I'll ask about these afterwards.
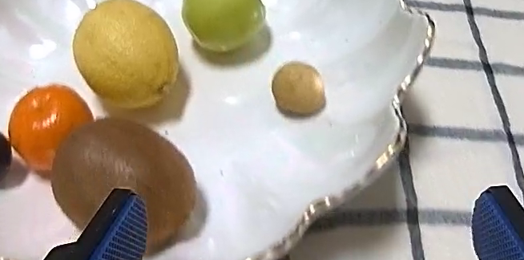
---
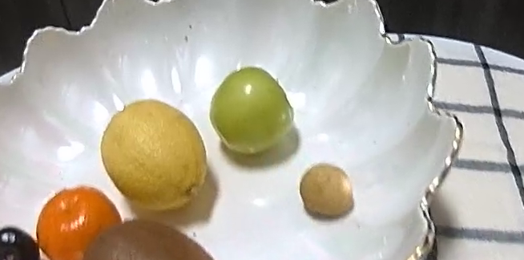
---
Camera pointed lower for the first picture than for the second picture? yes
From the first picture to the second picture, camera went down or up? up
